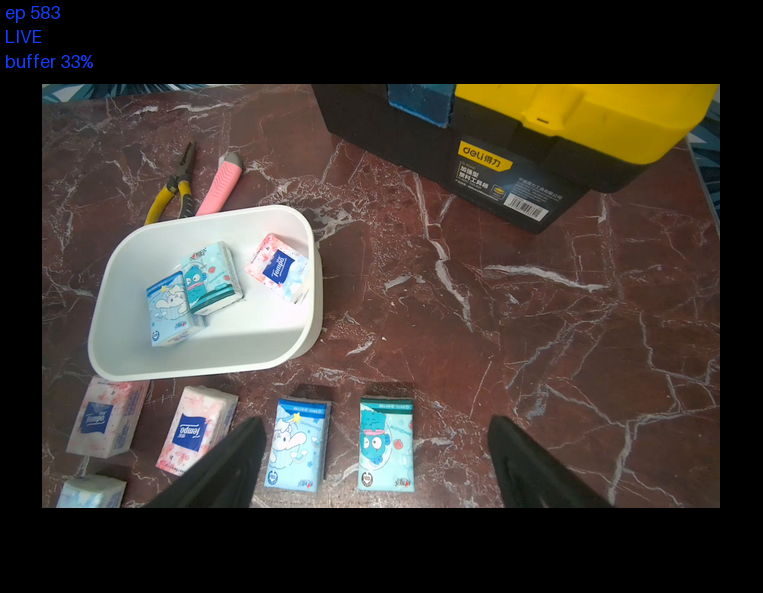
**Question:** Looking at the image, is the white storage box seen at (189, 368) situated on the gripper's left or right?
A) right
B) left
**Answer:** B

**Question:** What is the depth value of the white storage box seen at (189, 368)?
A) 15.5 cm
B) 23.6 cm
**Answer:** B

